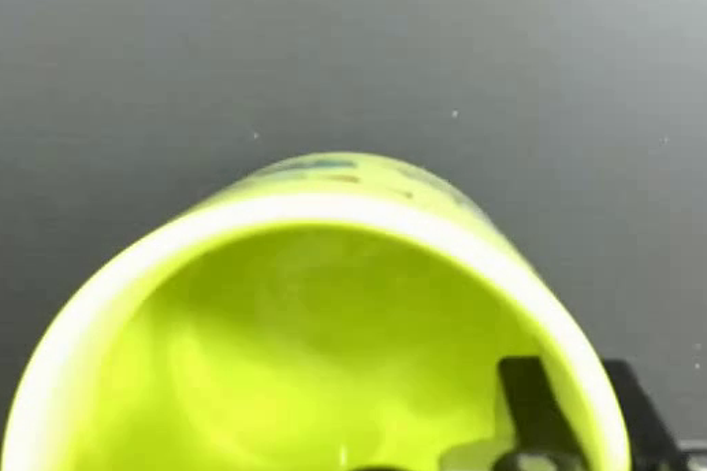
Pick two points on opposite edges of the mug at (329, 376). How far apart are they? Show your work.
Physical span: about 7.9 cm
Edges: (4, 441), (578, 327)
Apparent span = sqrt((578 - 4)^2 + (441 - 327)^2) = 585 px
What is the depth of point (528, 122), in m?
0.24
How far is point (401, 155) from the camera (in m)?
0.24
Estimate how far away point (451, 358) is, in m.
0.22
